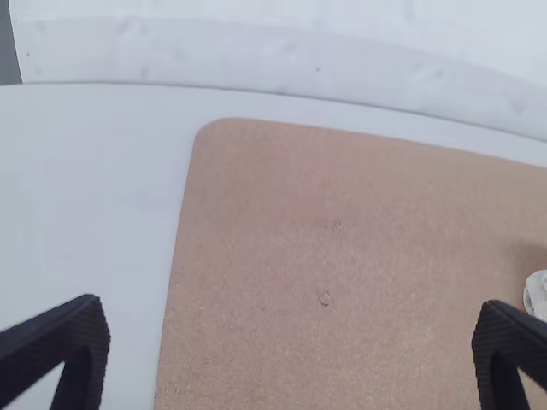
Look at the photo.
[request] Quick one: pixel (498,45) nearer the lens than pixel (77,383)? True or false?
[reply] false
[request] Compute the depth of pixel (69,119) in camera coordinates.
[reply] 430 mm
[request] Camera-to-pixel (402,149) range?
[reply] 470 mm
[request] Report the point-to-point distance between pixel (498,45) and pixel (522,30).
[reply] 45 mm
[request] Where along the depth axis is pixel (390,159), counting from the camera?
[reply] 458 mm
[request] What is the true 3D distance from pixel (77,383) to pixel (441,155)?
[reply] 451 mm
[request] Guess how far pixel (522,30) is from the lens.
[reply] 508 mm
